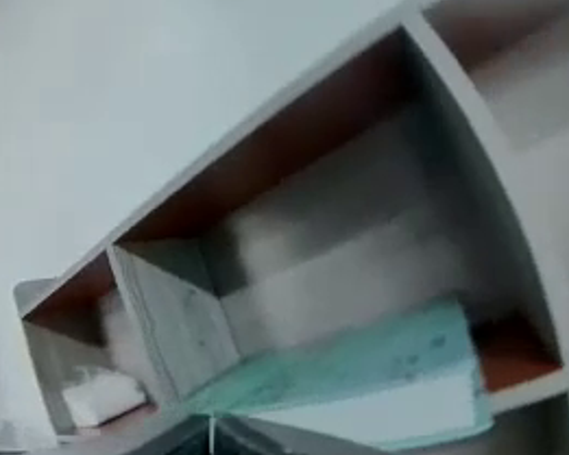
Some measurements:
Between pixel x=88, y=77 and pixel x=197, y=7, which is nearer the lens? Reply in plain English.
Measured from the camera, the closer of pixel x=197, y=7 and pixel x=88, y=77 is pixel x=197, y=7.
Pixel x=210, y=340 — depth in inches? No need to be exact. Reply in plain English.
The depth at pixel x=210, y=340 is 14 in.
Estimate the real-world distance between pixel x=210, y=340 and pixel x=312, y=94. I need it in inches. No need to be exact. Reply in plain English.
The 3D distance between pixel x=210, y=340 and pixel x=312, y=94 comes to 11 in.
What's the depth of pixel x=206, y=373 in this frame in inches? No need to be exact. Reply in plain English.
The depth at pixel x=206, y=373 is 13 in.
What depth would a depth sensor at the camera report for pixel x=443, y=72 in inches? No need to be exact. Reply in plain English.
Pixel x=443, y=72 lies at roughly 7 in from the camera.
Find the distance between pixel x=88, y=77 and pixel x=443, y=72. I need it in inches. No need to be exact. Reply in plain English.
The direct distance between pixel x=88, y=77 and pixel x=443, y=72 works out to 24 in.
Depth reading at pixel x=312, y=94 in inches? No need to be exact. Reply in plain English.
Measured from the camera, pixel x=312, y=94 is 9 in away.
